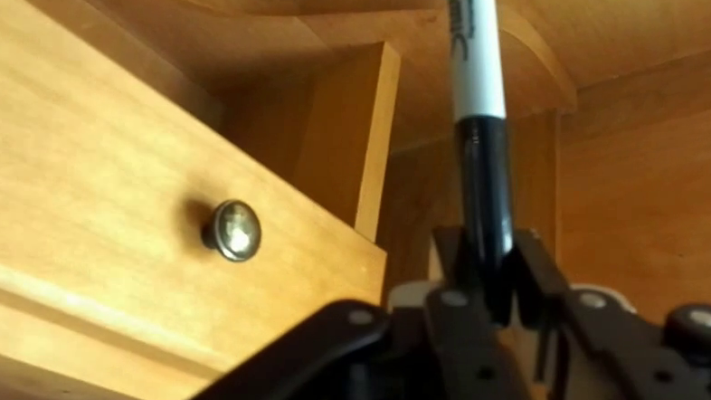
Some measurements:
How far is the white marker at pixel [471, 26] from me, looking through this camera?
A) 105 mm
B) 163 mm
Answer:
B)
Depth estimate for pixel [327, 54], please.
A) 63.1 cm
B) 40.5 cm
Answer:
B)
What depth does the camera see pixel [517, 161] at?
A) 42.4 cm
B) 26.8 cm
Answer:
A)
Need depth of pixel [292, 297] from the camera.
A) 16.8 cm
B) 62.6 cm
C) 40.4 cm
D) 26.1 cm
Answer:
D)
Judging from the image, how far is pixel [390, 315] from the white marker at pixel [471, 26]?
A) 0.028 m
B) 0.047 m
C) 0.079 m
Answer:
C)
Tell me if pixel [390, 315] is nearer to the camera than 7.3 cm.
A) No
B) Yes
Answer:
A)
